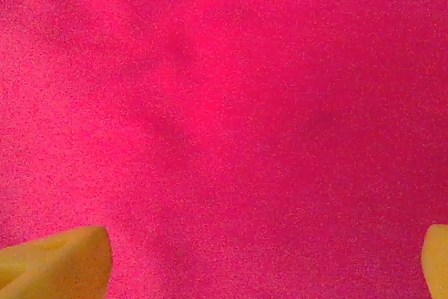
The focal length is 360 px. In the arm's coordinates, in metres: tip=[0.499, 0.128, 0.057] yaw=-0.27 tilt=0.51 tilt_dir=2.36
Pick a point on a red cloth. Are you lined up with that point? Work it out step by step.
Red cloth: pixel (272, 84)
Going straight down, the gripper lands at: (312, 186)
Offset right in the image ≈ -0.015 m
Offset up in the image ≈ 0.036 m
Image right, in the arm's axes = (cos(yaw), sin(yaw)) = (cos(-0.27), sin(-0.27)) = (0.964, -0.267)
Image up, in the arm's axes = (-sin(yaw), cos(yaw)) = (0.267, 0.964)
Move = offset right × image right + offset up × image up = -0.015 × (0.964, -0.267) + 0.036 × (0.267, 0.964) = (-0.005, 0.039) m
New position = tip + move = (0.499, 0.128) + (-0.005, 0.039) = (0.494, 0.167) m
Distance to move = √((-0.005)² + 0.039²) = 0.039 m
Lined up (within 0.02 m)? 0.039 ≥ 0.02, so no
